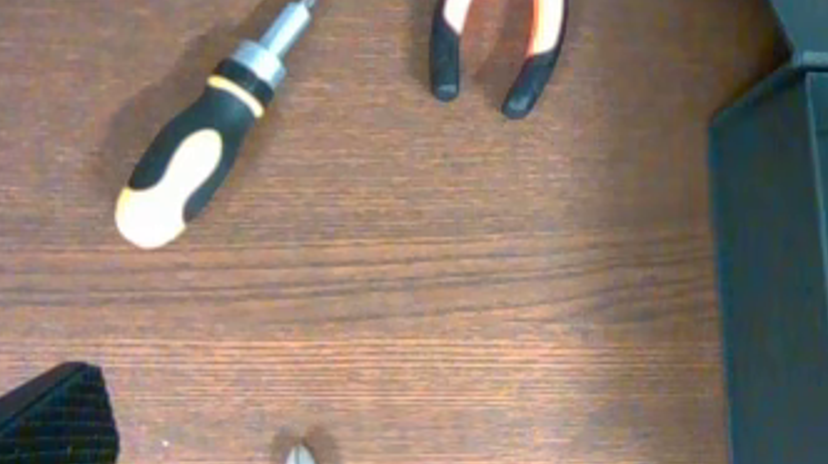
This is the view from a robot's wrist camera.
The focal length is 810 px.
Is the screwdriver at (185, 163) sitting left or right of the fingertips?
Left
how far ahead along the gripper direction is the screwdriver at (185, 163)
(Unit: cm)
18.3 centimeters
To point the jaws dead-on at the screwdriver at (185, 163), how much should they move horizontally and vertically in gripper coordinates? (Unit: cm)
Left by 11.1 centimeters / down by 7.0 centimeters
